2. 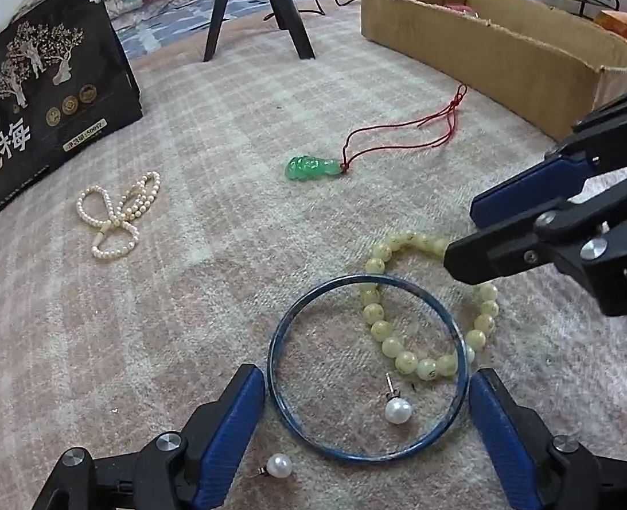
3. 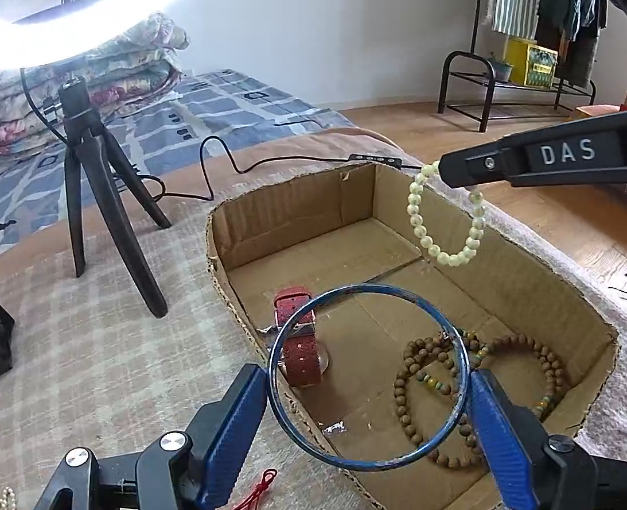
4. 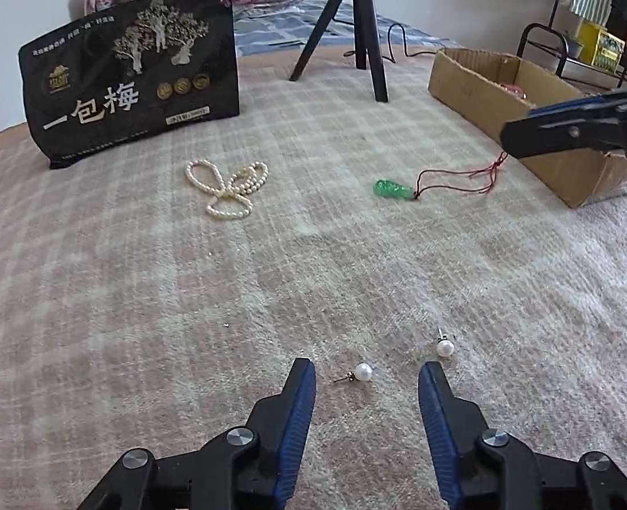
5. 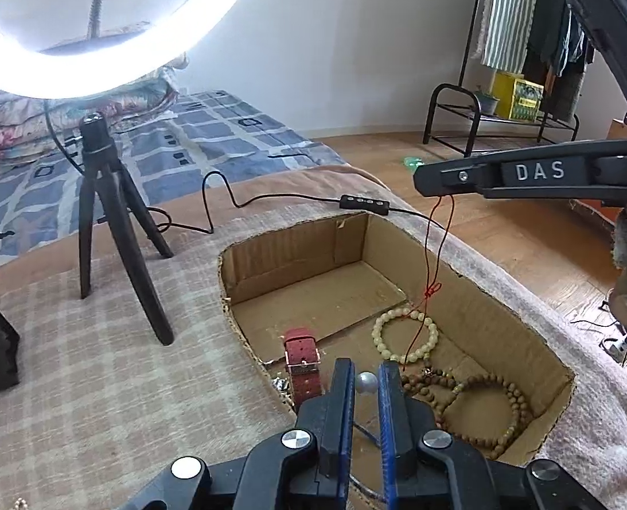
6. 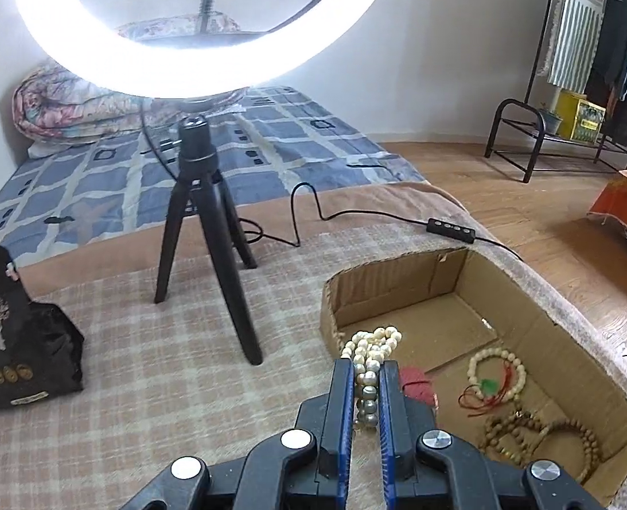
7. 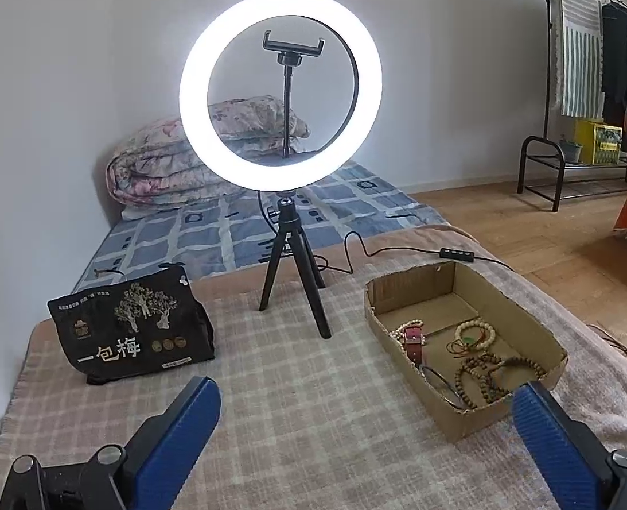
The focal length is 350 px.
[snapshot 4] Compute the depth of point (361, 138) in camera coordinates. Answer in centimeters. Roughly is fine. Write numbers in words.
thirty-one centimetres

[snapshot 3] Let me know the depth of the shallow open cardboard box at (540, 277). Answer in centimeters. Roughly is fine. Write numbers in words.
twenty centimetres

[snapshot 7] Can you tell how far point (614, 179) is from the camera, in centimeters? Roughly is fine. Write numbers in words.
two hundred nine centimetres

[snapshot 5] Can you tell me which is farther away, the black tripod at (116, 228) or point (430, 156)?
point (430, 156)

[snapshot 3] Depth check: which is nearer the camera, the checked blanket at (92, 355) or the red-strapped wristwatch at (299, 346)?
the red-strapped wristwatch

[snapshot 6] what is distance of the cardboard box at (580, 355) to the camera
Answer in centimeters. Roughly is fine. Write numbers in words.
twenty-two centimetres

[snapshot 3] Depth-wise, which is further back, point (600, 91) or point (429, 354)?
point (600, 91)

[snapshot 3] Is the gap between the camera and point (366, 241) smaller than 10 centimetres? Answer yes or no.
no

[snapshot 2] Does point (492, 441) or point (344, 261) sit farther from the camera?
point (344, 261)

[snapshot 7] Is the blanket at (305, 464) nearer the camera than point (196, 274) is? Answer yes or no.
yes

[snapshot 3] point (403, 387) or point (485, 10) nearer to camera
point (403, 387)

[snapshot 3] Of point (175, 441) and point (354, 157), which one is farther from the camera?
point (354, 157)

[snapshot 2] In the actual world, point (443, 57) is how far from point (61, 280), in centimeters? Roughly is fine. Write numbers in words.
thirty-one centimetres

